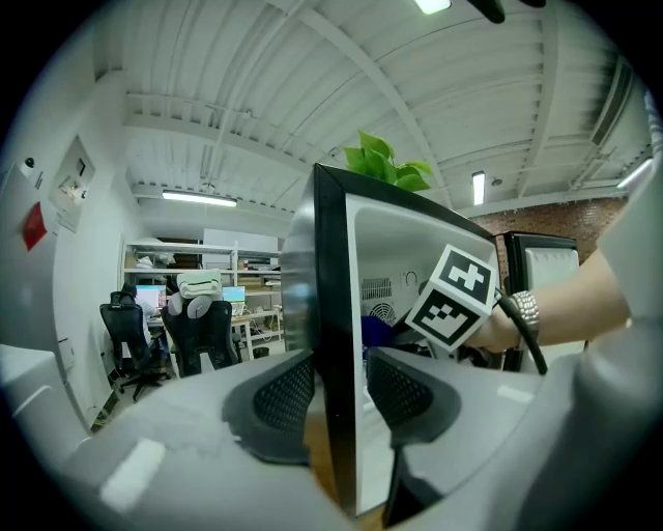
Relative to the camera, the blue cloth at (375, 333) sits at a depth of 0.26 m.
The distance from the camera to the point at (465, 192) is 2.54 m.
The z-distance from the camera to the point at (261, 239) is 3.69 m.
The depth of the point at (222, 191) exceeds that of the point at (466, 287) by 2.33 m.
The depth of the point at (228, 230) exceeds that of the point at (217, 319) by 2.20 m.
